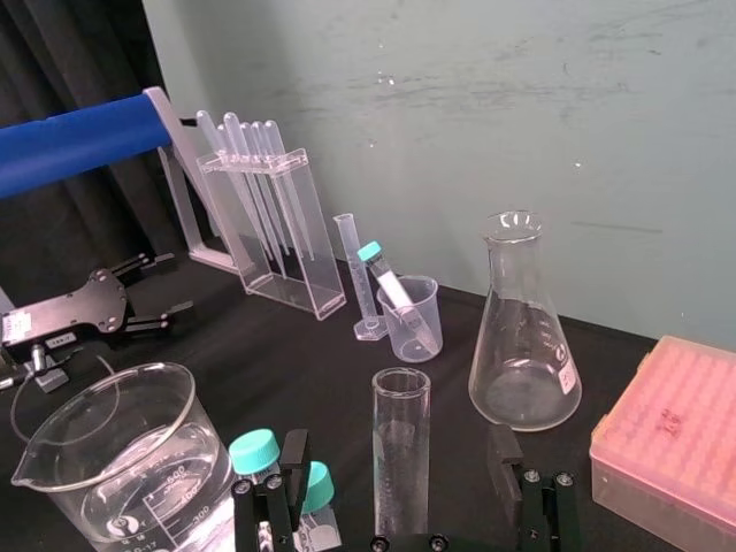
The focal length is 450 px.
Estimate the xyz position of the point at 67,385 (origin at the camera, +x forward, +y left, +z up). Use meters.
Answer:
(0.525, 0.357, -0.120)

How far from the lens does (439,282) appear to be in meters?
0.931

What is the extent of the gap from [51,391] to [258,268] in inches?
11.18

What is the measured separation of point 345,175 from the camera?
0.989 meters

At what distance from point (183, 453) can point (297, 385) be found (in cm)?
18.8

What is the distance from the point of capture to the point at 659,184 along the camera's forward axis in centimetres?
56.4

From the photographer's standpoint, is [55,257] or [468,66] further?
[55,257]

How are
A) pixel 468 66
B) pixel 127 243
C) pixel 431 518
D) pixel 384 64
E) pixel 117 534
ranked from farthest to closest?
pixel 127 243 → pixel 384 64 → pixel 468 66 → pixel 431 518 → pixel 117 534

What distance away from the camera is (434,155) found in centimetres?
79.1

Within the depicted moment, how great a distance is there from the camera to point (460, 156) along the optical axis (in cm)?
75.5

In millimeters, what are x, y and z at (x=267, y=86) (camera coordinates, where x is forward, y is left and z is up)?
(1032, 241, 451)

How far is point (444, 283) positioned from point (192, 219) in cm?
49.0

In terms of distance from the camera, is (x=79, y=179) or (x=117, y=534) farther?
(x=79, y=179)

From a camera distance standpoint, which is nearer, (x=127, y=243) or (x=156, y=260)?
(x=156, y=260)

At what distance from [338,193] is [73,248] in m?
0.623

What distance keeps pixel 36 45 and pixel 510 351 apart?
3.335ft

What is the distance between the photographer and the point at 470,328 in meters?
0.457

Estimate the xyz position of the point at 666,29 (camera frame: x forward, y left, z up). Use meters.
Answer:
(0.489, -0.320, 0.277)

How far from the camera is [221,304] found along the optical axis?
62.0cm

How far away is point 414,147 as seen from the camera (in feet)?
2.671

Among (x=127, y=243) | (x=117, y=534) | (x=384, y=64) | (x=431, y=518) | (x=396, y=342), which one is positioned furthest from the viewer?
(x=127, y=243)

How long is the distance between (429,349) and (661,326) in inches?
16.77

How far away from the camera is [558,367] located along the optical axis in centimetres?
31.7
